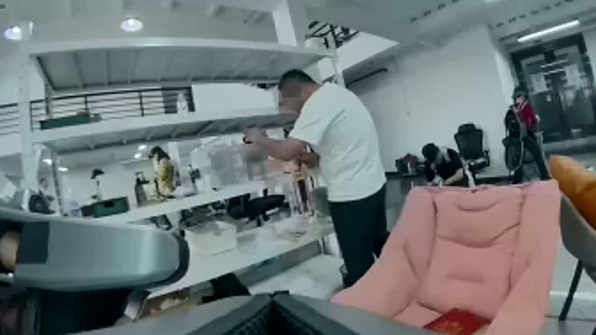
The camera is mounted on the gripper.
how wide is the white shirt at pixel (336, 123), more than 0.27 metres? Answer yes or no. Yes.
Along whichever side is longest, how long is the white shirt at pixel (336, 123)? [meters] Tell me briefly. It measures roughly 0.63 metres.
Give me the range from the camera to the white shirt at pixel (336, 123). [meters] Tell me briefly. It's 1.37 metres away.
